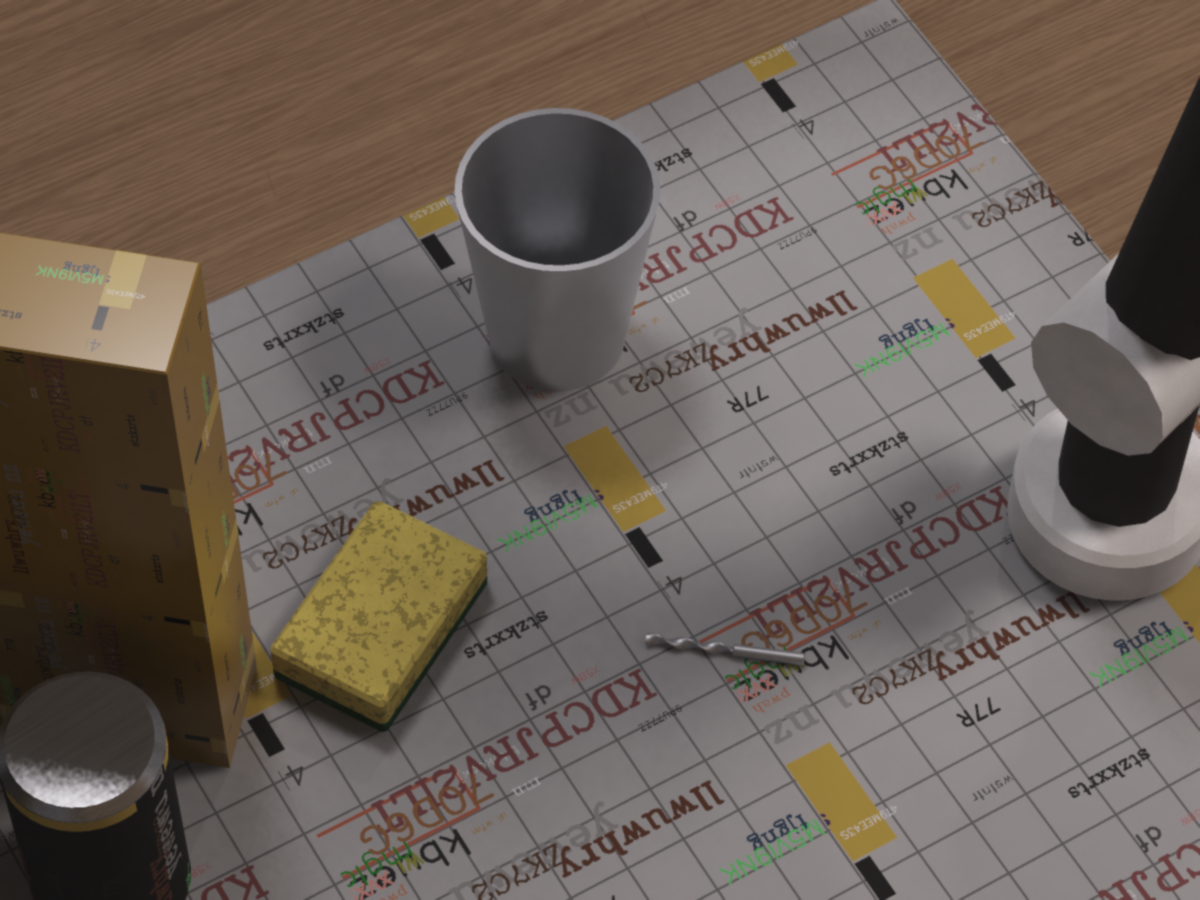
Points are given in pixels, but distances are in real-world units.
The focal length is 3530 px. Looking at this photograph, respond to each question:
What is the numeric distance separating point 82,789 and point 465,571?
23.4 cm

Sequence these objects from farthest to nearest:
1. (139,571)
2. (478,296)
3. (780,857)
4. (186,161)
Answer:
(186,161) → (478,296) → (780,857) → (139,571)

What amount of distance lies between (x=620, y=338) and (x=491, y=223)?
78 millimetres

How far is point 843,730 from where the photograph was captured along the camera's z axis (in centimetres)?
150.9

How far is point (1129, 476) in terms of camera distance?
1.493 meters

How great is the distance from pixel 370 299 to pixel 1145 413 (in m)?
0.391

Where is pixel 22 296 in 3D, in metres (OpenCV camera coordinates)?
(-0.207, -0.055, 1.268)

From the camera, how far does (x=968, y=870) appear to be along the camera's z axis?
1473mm

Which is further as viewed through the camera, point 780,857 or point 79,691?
point 780,857

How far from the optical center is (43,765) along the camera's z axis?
53.45 inches

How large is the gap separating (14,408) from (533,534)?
0.334 meters

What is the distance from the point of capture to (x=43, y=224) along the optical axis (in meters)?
2.477

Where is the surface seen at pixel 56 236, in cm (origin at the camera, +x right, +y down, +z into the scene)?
(-38.0, -14.9, 247.2)

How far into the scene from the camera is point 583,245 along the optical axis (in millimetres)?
1612

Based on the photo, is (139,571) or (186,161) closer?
(139,571)

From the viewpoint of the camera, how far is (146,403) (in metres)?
1.269

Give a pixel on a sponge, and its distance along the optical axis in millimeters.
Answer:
[379, 616], 1509 millimeters

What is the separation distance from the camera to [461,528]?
1.563 m
